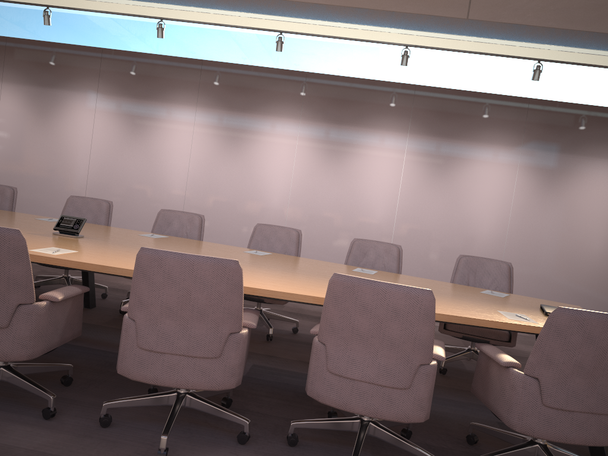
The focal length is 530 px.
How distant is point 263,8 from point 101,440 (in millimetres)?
2745

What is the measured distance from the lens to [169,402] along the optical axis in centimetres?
269

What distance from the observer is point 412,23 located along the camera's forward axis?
339 cm

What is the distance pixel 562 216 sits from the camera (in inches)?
285

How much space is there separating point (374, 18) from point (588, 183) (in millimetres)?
5160

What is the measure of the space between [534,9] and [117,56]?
5.89 m

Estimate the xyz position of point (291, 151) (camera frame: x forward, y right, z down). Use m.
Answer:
(7.64, -0.19, -1.12)

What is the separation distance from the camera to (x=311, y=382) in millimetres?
2525

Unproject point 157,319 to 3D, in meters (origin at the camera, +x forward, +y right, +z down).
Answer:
(2.40, -0.67, 0.42)

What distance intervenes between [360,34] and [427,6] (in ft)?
5.00

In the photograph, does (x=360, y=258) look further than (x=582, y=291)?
No

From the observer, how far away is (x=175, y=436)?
263cm

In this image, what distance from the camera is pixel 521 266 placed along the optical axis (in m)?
7.34

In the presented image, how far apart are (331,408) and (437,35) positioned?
241 cm

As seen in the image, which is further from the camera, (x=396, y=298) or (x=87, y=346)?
(x=87, y=346)

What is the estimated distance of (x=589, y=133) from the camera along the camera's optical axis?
7.16 meters

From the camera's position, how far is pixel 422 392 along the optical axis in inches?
94.4

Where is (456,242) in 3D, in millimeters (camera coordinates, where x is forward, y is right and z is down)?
(7428, 2157, 205)

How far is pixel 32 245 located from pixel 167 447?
4.96ft

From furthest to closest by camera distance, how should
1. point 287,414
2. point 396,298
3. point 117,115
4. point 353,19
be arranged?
point 117,115 > point 353,19 > point 287,414 > point 396,298

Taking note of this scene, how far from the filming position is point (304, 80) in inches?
298

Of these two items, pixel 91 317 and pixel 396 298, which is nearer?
pixel 396 298

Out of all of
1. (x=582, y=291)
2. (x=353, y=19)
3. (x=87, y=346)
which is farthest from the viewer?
(x=582, y=291)
